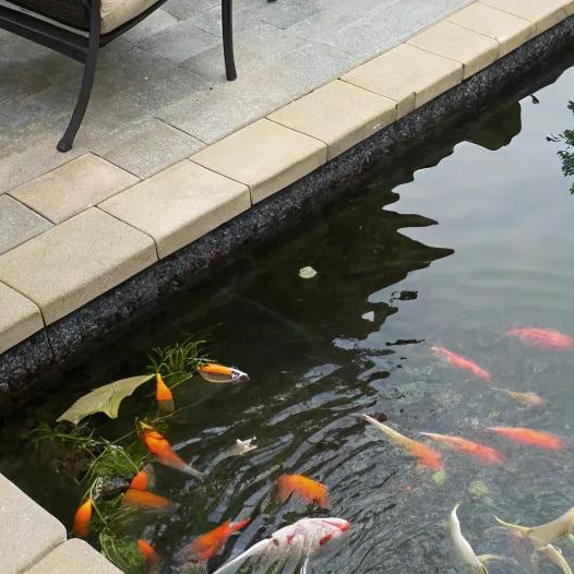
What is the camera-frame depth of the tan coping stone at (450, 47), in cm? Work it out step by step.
Edges: (429, 27), (486, 67)
Real size parallel to the image plane: about 25.4 cm
Apparent size = sqrt((486 - 429)^2 + (67 - 27)^2) = 70 px
Focal length: about 1140 px
Distance from the camera = focal length * real size / apparent size = 1140 * 25.4 / 70 = 413.7 cm
